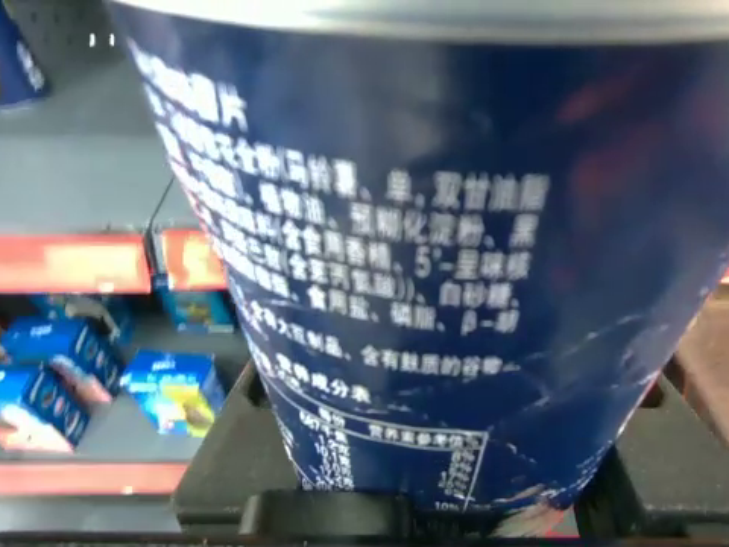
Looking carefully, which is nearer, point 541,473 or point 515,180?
point 515,180

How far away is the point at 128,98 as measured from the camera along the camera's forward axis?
1.559 feet

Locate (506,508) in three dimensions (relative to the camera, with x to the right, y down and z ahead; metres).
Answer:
(0.020, 0.033, 0.068)

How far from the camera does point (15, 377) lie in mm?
590

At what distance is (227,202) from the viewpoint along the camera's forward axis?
0.04 metres

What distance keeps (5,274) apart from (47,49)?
30.5cm

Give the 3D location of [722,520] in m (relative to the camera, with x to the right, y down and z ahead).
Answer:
(0.048, 0.033, 0.062)

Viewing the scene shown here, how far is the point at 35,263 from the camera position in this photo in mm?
362

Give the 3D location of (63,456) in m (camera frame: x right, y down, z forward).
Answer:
(-0.366, 0.225, 0.643)

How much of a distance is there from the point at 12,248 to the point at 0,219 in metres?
0.03

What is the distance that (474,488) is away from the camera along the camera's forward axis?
0.209 ft

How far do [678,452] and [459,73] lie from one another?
0.225 ft

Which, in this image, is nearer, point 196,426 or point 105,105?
point 105,105

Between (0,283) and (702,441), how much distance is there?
0.43 metres

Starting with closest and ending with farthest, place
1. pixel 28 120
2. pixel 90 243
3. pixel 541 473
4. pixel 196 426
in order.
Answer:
1. pixel 541 473
2. pixel 90 243
3. pixel 28 120
4. pixel 196 426

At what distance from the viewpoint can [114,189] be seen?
382mm

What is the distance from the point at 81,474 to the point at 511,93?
0.75 metres

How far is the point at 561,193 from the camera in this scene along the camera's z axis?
0.04 m

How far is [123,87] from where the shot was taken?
1.603ft

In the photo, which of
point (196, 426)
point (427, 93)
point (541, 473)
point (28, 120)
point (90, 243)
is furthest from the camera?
point (196, 426)

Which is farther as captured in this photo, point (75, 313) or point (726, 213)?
point (75, 313)

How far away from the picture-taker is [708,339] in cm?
35.6
